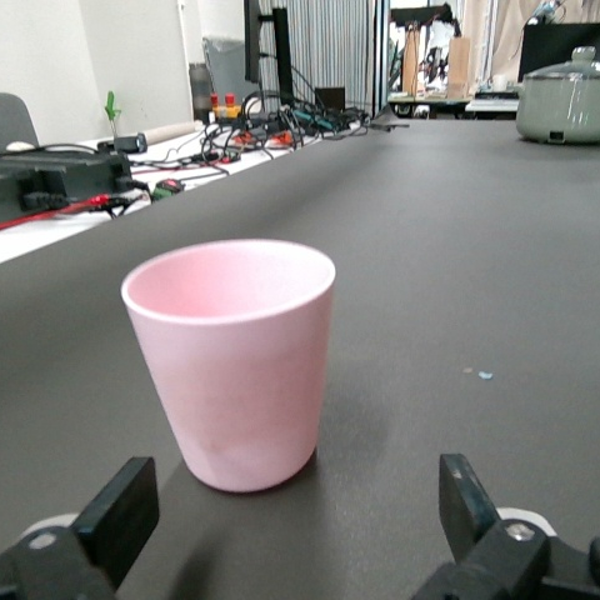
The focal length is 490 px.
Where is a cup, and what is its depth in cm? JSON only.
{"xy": [231, 360], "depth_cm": 15.2}
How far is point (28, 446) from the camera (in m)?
0.215
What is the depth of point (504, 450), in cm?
20.8
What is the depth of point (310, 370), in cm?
17.3
